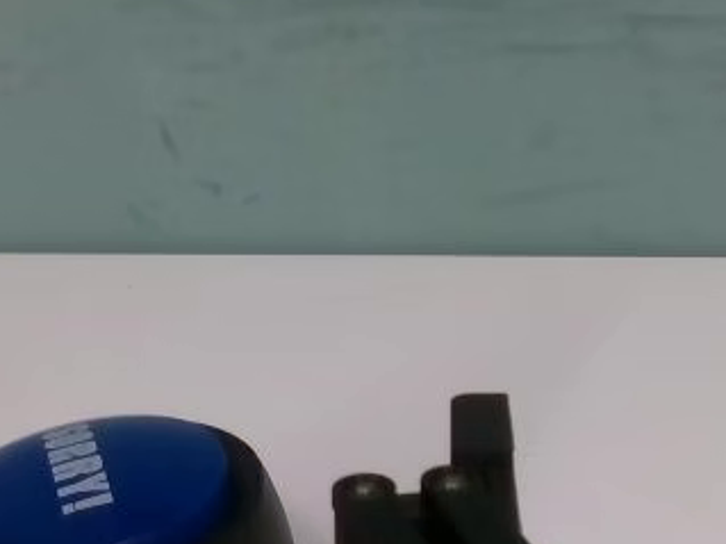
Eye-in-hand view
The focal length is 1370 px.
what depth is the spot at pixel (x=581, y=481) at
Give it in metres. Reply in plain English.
Around 0.357 m.
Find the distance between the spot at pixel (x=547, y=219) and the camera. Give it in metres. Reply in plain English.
Approximately 0.506 m.
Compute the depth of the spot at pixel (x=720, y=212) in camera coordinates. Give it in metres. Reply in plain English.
I'd estimate 0.484 m.
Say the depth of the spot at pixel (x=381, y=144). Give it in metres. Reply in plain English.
Roughly 0.516 m.
